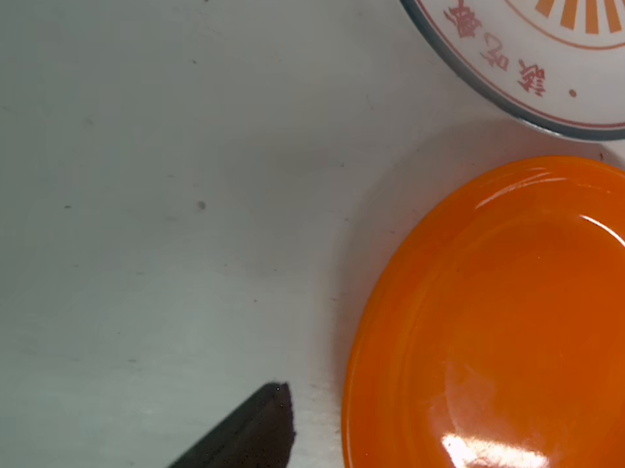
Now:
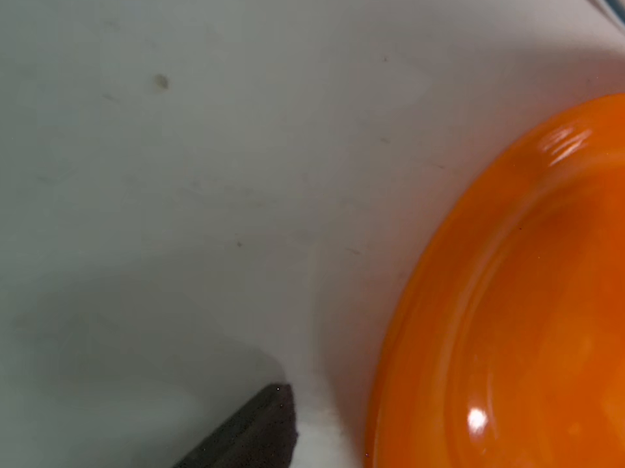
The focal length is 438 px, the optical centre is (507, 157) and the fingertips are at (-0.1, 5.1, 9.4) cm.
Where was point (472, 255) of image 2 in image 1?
[415, 294]
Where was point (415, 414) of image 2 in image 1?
[380, 415]
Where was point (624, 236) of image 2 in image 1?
[549, 271]
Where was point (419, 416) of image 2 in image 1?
[384, 417]
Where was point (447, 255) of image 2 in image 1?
[394, 296]
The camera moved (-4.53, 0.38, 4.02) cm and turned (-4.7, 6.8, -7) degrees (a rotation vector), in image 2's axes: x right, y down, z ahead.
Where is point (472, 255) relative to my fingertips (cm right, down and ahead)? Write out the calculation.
In image 1: (415, 294)
Lens distortion: small
With the camera's turn undone = (415, 294) rotated by (4.7, -6.8, 7) degrees = (347, 244)
Parallax in x = 347 - 472 = -125 px
Pixels from centre = 347 - 507 = -160 px
Depth = (focal length · move right - pixels from centre · move ahead) / parallax = (438 · (-4.53) - (-160) · 4.02) / (-125) = (-1984.14 - (-643.2)) / (-125) = -1340.94 / (-125) = 10.7 cm
Right of the camera = (x - centre x) · depth / focal length = (472 - 507) · 10.7 / 438 = -0.9 cm
Down from the camera = (y - centre y) · depth / focal length = (255 - 157) · 10.7 / 438 = 2.4 cm
From the fingertips = (right, down, depth) - fingertips = (-0.9, 2.4, 10.7) - (-0.1, 5.1, 9.4) = (-0.8, -2.7, 1.3) cm
Is that point where the fingertips would close? no
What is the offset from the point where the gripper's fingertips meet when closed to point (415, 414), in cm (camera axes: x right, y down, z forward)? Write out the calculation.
In image 1: (380, 415)
Lens distortion: small
With the camera's turn undone = (380, 415) rotated by (4.7, -6.8, 7) degrees = (299, 359)
Parallax in x = 299 - 415 = -116 px
Pixels from centre = 299 - 507 = -208 px
Depth = (focal length · move right - pixels from centre · move ahead) / parallax = (438 · (-4.53) - (-208) · 4.02) / (-116) = (-1984.14 - (-836.16)) / (-116) = -1147.98 / (-116) = 9.9 cm
Right of the camera ≈ -2.1 cm
Down from the camera ≈ 5.4 cm
From the fingertips = (right, down, depth) - fingertips = (-2.1, 5.4, 9.9) - (-0.1, 5.1, 9.4) = (-2.0, 0.3, 0.5) cm
Is that point where the fingertips would close? yes
